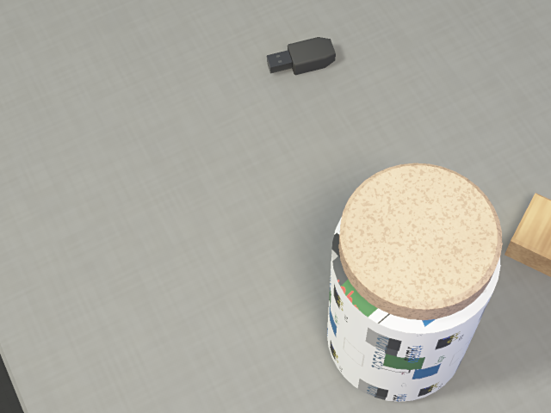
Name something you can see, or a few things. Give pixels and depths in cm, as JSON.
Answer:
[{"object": "plug", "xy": [303, 56], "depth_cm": 51.6}, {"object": "block", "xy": [544, 235], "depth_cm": 45.9}, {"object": "jar", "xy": [410, 279], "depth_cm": 34.5}]

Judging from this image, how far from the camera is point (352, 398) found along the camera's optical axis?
0.446 meters

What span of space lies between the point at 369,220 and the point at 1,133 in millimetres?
240

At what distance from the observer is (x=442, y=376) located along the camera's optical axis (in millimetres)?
420

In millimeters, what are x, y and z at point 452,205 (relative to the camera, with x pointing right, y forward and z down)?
(63, 358, 0)

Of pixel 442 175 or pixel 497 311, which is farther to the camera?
pixel 497 311

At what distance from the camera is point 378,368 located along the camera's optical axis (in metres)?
0.404

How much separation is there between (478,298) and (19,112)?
27.4cm

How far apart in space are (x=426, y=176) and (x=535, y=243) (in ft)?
0.383

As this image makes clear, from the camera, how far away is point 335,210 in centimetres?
48.8

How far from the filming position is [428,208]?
35.7 cm

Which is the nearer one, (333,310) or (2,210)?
(333,310)

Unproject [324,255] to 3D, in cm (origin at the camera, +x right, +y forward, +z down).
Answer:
(2.3, 47.8, 2.3)

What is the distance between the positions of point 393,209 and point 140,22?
0.788 feet

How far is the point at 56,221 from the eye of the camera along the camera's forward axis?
490mm

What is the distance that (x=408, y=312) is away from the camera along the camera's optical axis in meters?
0.347

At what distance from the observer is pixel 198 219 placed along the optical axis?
488 mm

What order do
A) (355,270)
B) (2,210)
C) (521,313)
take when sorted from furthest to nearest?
(2,210)
(521,313)
(355,270)
